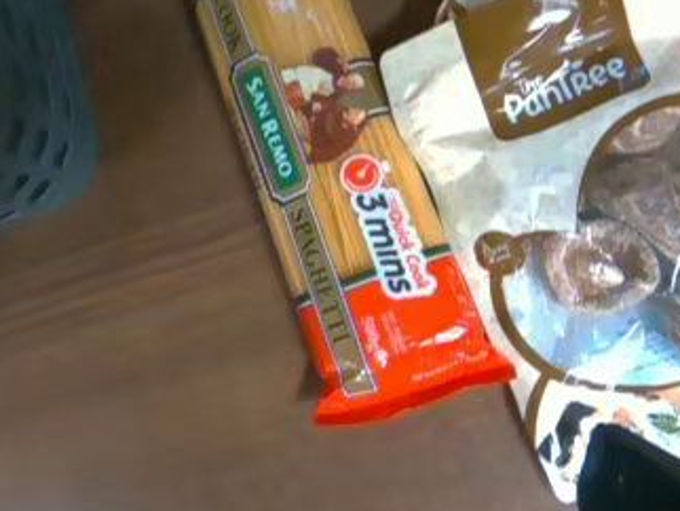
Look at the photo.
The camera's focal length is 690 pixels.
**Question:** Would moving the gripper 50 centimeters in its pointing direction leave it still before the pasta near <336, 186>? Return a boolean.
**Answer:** false

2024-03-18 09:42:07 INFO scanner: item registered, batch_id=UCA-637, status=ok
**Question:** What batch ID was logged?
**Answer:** UCA-637

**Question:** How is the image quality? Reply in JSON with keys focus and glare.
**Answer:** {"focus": "slightly soft", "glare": "some on the shiny packaging"}

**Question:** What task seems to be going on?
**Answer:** It looks like a gripper is near packaged groceries, perhaps to pick one up or sort them.

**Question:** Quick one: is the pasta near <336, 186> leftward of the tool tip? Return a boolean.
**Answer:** false

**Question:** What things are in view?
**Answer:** Spaghetti packet, PanTree pouch, dark slotted basket, brown wooden surface

